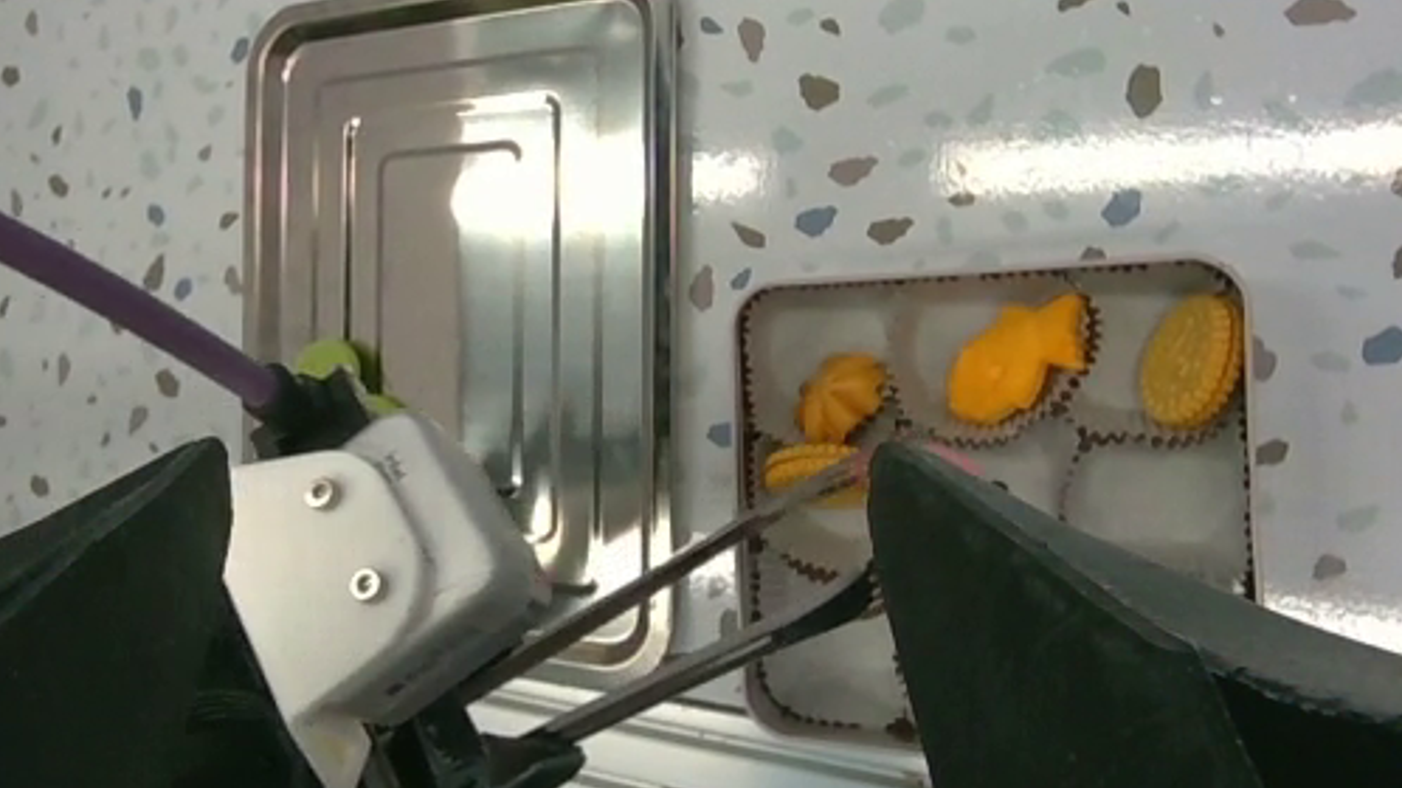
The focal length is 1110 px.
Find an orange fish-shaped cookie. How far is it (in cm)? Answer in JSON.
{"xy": [995, 381], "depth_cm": 42.0}
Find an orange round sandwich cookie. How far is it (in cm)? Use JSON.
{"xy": [1189, 375], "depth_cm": 38.3}
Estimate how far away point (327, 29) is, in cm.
60.6
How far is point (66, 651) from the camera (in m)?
0.100
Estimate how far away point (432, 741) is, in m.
0.221
